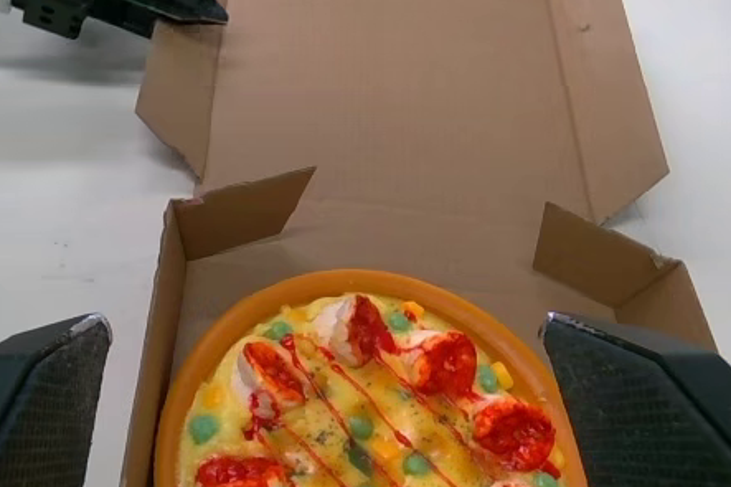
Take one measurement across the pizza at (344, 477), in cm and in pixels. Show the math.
Real span ≈ 14.7 cm
Opposite edges: (175, 477), (565, 477)
Apparent span = 565 - 175 = 390 px
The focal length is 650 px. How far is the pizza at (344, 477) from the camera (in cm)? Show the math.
Distance from the camera = focal length · real span / apparent span = 650 · 14.7 / 390 = 24.5 cm
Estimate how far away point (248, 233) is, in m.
0.308
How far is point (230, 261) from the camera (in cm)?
30.7
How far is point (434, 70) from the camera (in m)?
0.395
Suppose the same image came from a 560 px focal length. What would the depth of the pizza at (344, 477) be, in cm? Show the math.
Distance from the camera = focal length · real span / apparent span = 560 · 14.7 / 390 = 21.1 cm
